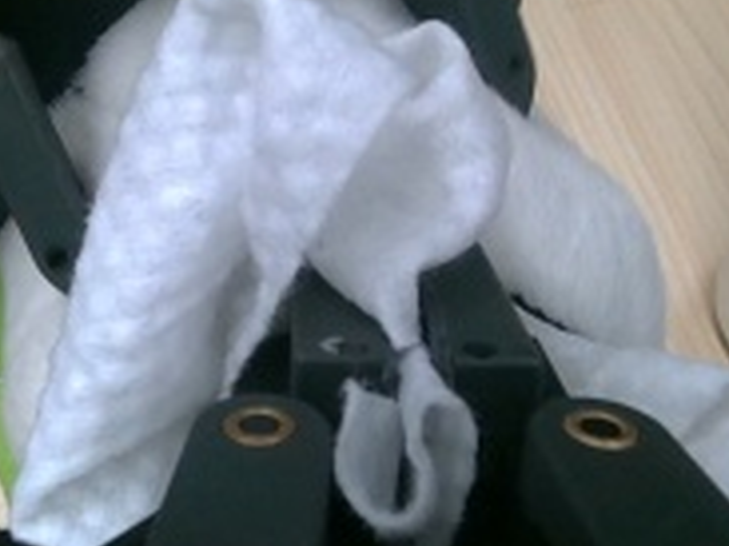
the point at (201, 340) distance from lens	3.7 in
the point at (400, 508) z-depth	3.2 in
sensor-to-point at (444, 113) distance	3.6 in
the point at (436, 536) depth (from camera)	3.1 in
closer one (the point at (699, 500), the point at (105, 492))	the point at (699, 500)
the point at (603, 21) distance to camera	15.5 in
